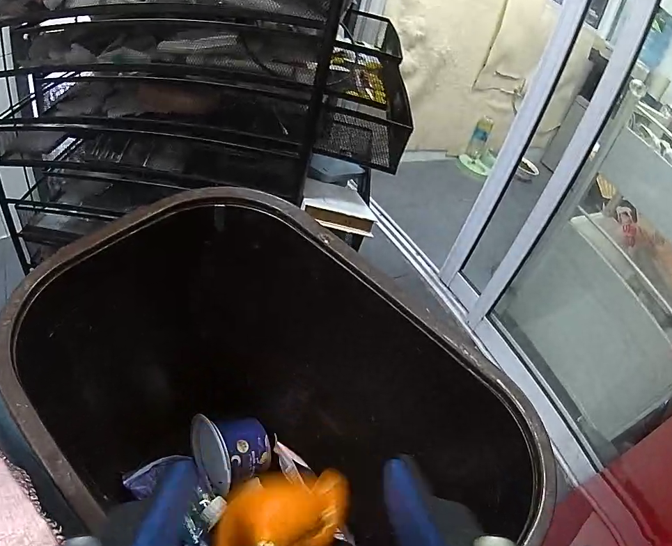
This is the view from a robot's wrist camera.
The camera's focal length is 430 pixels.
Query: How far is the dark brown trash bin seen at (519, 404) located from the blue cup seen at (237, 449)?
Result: 273mm
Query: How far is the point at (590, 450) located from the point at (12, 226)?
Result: 1332mm
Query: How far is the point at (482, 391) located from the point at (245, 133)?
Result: 383mm
